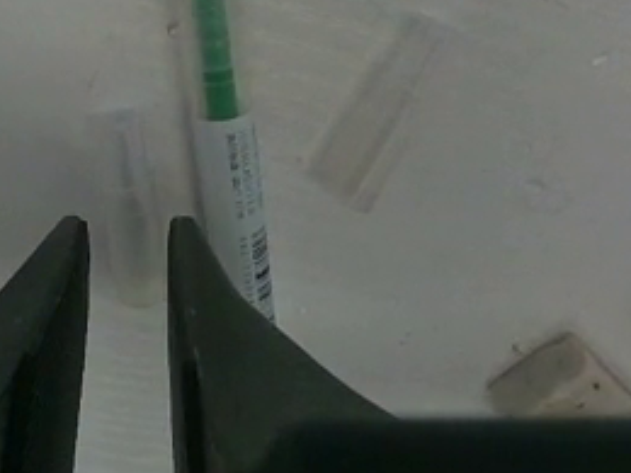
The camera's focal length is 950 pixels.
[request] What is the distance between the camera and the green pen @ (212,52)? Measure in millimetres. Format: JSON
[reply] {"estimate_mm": 147}
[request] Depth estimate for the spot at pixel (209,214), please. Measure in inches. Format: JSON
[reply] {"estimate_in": 6.4}
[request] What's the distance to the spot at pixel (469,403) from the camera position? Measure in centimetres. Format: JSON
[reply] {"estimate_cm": 19.7}
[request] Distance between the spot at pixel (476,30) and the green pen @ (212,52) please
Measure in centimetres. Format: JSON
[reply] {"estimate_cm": 4.4}
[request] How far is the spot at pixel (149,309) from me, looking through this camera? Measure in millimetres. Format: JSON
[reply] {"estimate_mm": 172}
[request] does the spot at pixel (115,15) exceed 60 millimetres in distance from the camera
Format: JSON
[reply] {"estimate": true}
